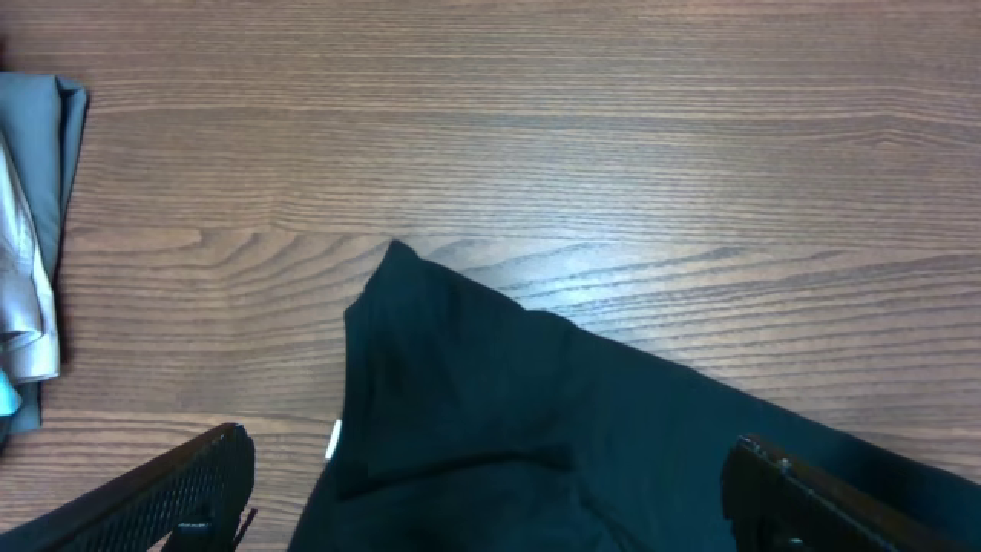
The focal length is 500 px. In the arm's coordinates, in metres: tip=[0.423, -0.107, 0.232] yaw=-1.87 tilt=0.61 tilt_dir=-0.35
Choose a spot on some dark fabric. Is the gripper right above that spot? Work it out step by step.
Dark fabric: at (537, 439)
Where the gripper would land: (476, 384)
Offset right in the image ≈ 0.040 m
Offset up in the image ≈ -0.035 m
Image right, in the arm's axes = (cos(yaw), sin(yaw)) = (cos(-1.87), sin(-1.87)) = (-0.295, -0.956)
Image up, in the arm's axes = (-sin(yaw), cos(yaw)) = (0.956, -0.295)
Move = offset right × image right + offset up × image up = 0.040 × (-0.295, -0.956) + (-0.035) × (0.956, -0.295) = (-0.045, -0.028) m
New position = tip + move = (0.423, -0.107) + (-0.045, -0.028) = (0.378, -0.135) m
Length of the move = √((-0.045)² + (-0.028)²) = 0.053 m
Lined up (within 0.02 m)? 0.053 ≥ 0.02, so no
